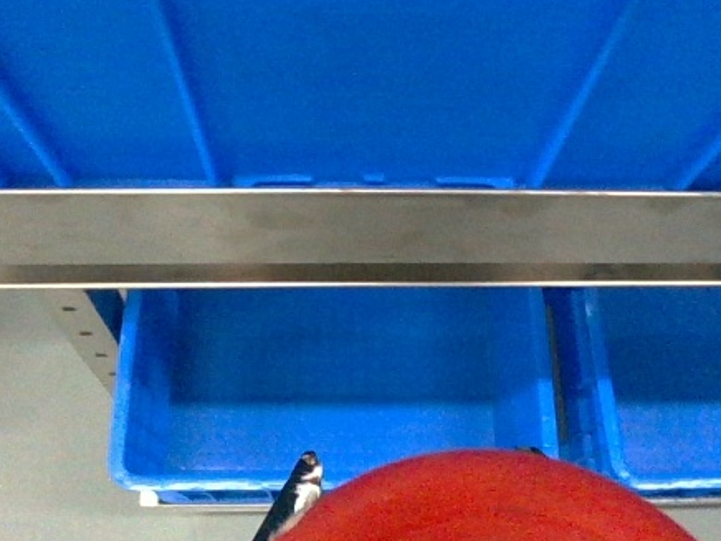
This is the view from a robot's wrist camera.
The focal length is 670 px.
Which is farther from the spot the photo was taken from, point (602, 93) or point (220, 191)? -> point (220, 191)
what is distance of point (252, 457) to the camera
Round it. -> approx. 75 cm
Between point (654, 232) and point (391, 95), which is further from where the shot was taken? -> point (654, 232)
How far off is point (9, 197) from whoever took this picture? Round it. -> approx. 26 cm
Depth reading at point (161, 93)? Round it. -> approx. 23 cm
how far away is point (602, 93) from point (252, 457)
Round it. -> approx. 62 cm
